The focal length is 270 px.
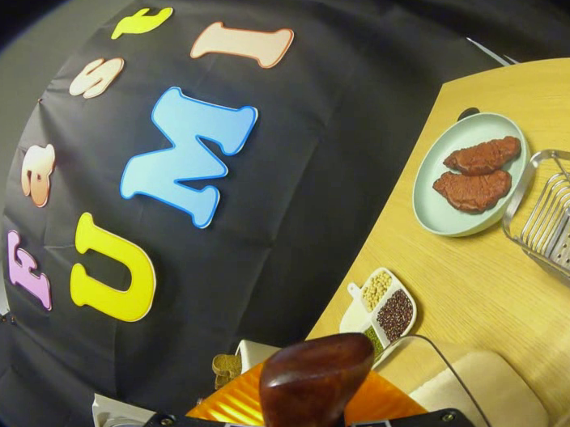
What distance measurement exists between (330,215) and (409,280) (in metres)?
0.286

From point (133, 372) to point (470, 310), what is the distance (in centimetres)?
96.7

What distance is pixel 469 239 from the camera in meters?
0.256

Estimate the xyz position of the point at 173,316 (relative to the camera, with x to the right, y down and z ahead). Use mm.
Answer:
(-311, 307, 615)

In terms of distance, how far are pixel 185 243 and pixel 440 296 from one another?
0.554 m

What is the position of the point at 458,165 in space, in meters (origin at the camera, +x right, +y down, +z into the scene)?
(0.228, -0.082, 0.289)

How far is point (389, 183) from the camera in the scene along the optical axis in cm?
57.1

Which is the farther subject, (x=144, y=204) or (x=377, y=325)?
(x=144, y=204)

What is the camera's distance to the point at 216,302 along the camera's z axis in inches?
24.16

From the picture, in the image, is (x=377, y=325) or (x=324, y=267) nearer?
(x=377, y=325)

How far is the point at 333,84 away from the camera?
544 millimetres

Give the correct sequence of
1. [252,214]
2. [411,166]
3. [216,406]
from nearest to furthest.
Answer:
[216,406]
[411,166]
[252,214]

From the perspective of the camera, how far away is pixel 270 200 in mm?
593

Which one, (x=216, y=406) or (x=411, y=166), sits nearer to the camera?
(x=216, y=406)

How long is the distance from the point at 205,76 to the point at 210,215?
0.414m

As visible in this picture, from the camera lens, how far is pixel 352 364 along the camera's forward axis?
53mm

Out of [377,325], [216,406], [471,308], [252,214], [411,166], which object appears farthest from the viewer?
[252,214]

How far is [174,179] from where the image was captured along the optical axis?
0.595 meters

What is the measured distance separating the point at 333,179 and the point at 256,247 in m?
0.248

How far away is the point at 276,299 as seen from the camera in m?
0.612

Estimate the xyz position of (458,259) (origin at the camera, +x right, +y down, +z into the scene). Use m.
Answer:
(0.208, 0.056, 0.259)

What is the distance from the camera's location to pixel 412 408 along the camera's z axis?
6.2 cm

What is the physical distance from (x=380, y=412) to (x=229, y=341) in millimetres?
666
